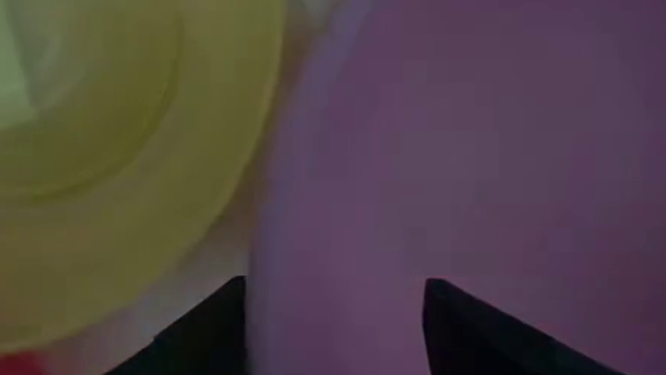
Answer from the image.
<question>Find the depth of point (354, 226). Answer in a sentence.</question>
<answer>Point (354, 226) is at a depth of 12.6 cm.</answer>
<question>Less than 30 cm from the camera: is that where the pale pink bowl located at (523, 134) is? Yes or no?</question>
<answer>Yes.</answer>
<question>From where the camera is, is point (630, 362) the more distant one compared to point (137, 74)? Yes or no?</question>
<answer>Yes.</answer>
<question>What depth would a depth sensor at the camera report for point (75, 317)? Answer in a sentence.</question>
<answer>From the lens, point (75, 317) is about 11.1 cm away.</answer>
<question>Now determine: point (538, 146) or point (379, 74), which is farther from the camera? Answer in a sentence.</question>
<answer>Of the two, point (538, 146) and point (379, 74), the farther is point (538, 146).</answer>
